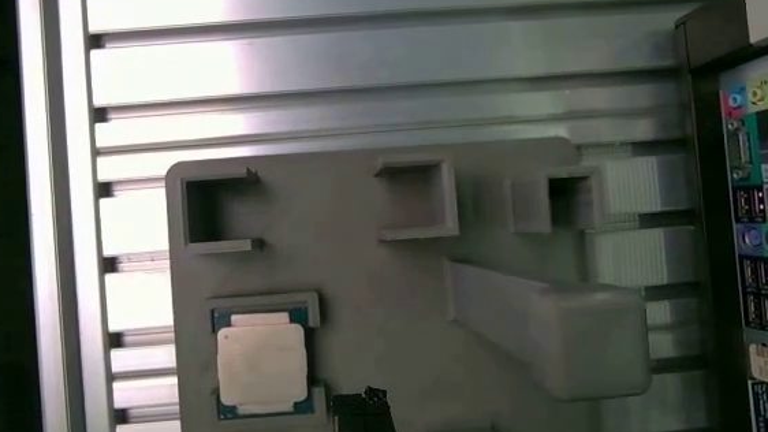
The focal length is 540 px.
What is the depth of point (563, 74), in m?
0.296
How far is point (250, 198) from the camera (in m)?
0.283
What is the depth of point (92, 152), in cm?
28.8
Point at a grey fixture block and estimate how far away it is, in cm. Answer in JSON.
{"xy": [578, 335], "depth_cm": 14.4}
